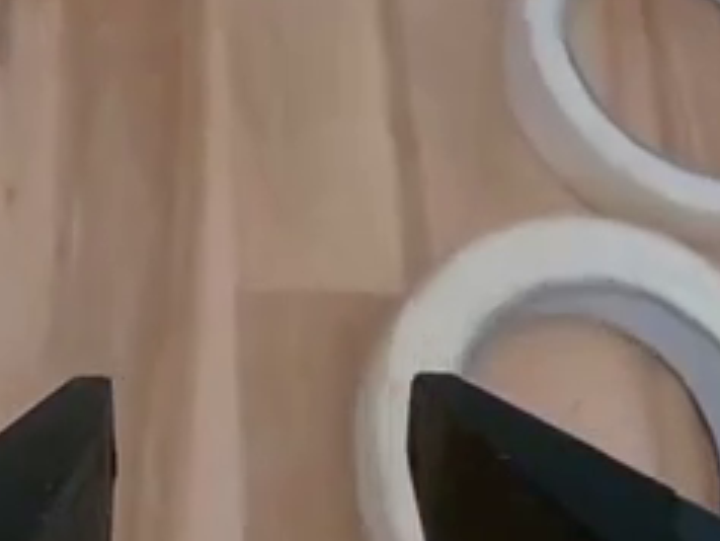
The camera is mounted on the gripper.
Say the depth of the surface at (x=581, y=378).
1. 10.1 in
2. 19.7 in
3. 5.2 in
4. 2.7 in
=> 1. 10.1 in
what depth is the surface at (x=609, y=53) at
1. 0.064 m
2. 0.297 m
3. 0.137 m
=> 2. 0.297 m
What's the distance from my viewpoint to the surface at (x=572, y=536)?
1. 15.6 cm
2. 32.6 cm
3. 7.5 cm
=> 3. 7.5 cm
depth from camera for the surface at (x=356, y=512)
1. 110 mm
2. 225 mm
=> 2. 225 mm
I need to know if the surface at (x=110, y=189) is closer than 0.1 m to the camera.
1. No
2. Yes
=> 1. No
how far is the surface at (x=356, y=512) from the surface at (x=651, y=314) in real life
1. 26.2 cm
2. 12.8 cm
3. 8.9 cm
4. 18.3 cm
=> 3. 8.9 cm
